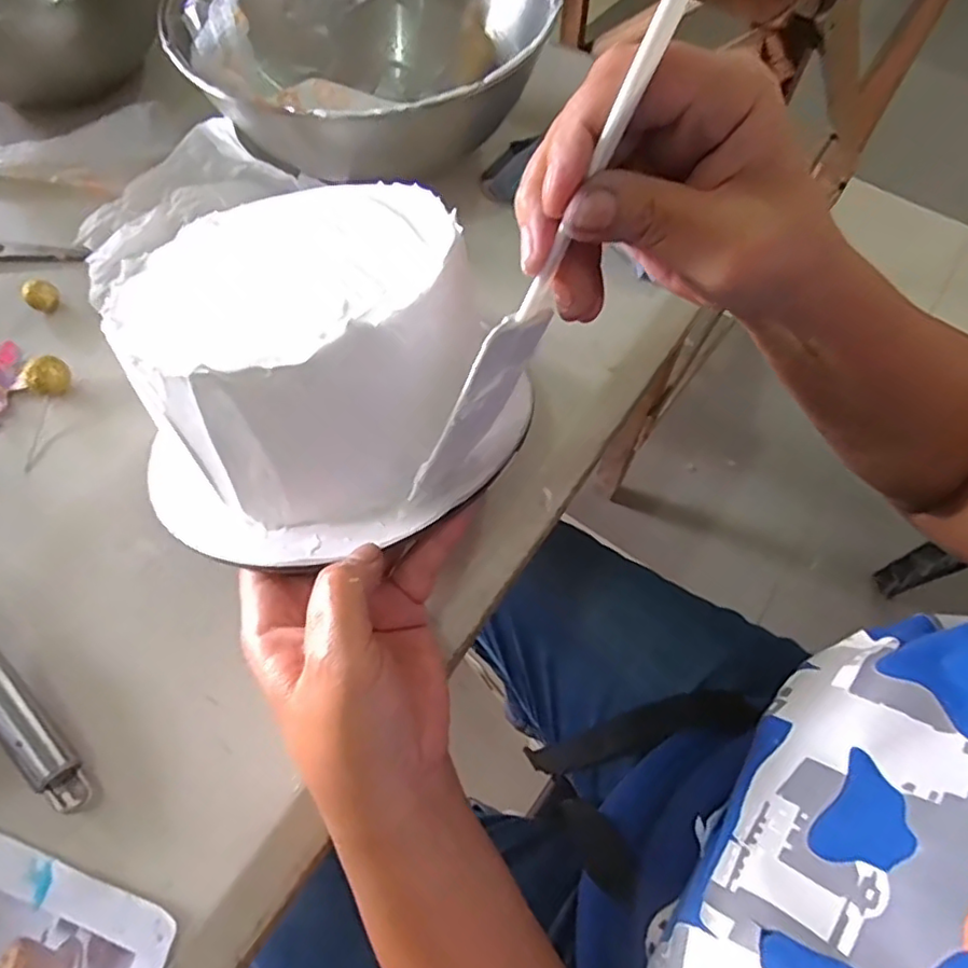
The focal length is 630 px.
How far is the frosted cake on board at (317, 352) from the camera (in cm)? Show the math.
Edges: (148, 487), (528, 379)
Actual size ≈ 18.5 cm
Size in the image = √((528 − 148)² + (487 − 379)²) = 395 px
Depth = focal length × actual size / size in the image = 630 × 18.5 / 395 = 29.5 cm
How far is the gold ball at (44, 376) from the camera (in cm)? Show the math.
Edges: (22, 376), (72, 376)
Actual size ≈ 2.9 cm
Size in the image = 72 − 22 = 50 px
Depth = focal length × actual size / size in the image = 630 × 2.9 / 50 = 36.5 cm
